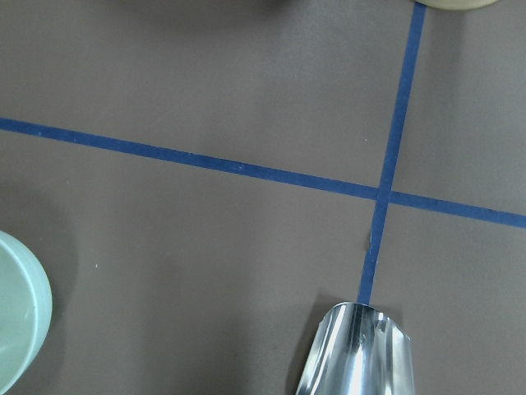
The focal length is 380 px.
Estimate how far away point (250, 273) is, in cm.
31.1
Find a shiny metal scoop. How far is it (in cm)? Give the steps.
Pixel: (360, 351)
Endpoints: (311, 348), (410, 348)
Span in the image = 410 - 311 = 99 px
True span ≈ 7.8 cm
Distance from the camera = focal length * true span / span in the image = 380 * 7.8 / 99 = 29.9 cm
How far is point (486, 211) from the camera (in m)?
0.306
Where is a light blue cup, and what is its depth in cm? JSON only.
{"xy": [26, 304], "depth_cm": 30.4}
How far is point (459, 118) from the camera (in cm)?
30.7
